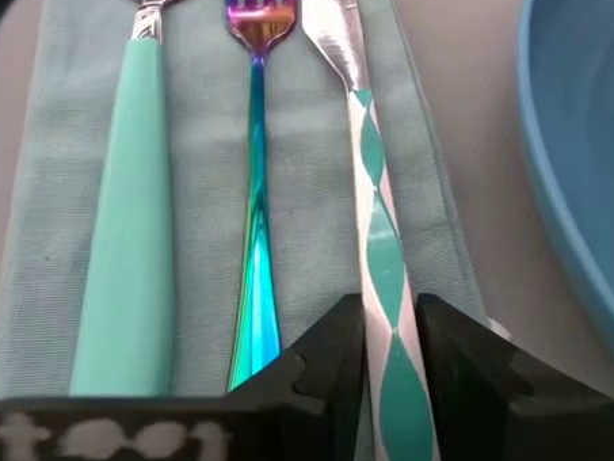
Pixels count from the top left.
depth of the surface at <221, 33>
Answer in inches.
approximately 6.1 in

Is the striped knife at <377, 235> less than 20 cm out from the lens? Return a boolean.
true

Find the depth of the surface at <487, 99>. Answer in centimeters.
approximately 14.2 cm

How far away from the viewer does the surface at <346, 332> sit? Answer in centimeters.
approximately 8.2 cm

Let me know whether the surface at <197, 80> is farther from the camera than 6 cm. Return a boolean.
true

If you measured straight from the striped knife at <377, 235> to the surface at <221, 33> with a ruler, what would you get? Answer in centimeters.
approximately 9.8 cm

